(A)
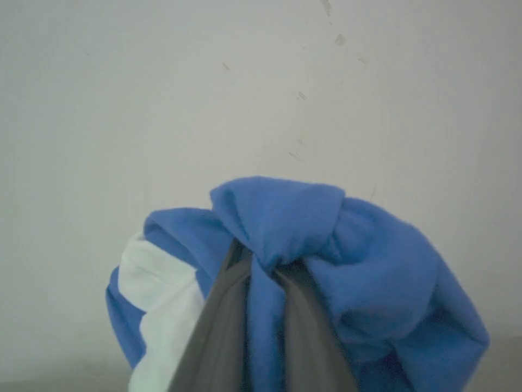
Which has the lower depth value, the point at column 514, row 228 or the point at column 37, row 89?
The point at column 37, row 89
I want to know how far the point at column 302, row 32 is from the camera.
15.2 in
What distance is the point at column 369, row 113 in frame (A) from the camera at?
16.4 in
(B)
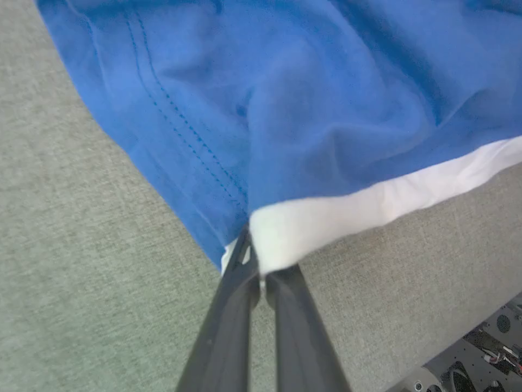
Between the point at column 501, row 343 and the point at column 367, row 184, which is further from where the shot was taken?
The point at column 501, row 343
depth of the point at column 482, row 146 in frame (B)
5.4 in
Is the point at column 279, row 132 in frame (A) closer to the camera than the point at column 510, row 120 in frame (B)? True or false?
False
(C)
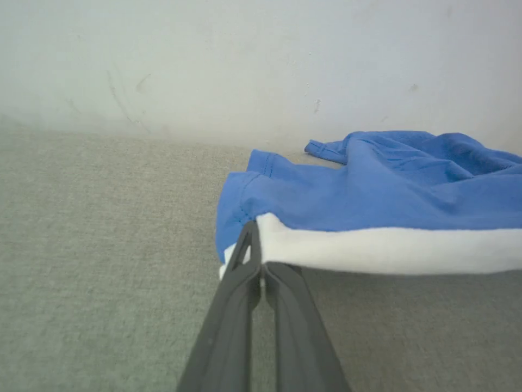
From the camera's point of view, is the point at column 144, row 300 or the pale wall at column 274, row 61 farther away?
The pale wall at column 274, row 61
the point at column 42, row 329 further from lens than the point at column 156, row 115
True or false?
False
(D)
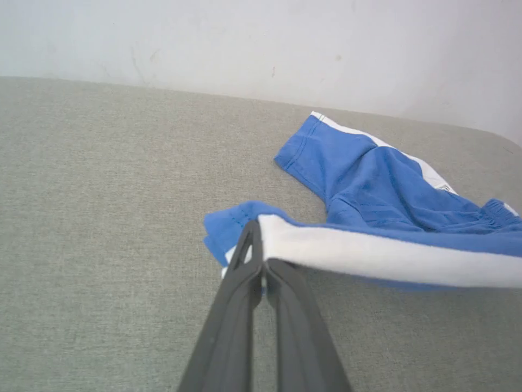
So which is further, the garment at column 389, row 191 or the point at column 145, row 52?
The point at column 145, row 52
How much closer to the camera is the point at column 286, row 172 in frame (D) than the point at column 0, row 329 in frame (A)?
7.8 in
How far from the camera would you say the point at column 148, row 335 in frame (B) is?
4.0 in
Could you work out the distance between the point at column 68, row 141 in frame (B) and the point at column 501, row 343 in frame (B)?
23.0 in
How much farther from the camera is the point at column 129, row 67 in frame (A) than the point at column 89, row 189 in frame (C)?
7.6 in
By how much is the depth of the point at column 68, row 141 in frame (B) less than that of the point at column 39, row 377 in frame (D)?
2.7 in
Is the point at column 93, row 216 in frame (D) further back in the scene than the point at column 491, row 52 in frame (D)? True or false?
False
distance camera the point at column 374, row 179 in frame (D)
11.3 in
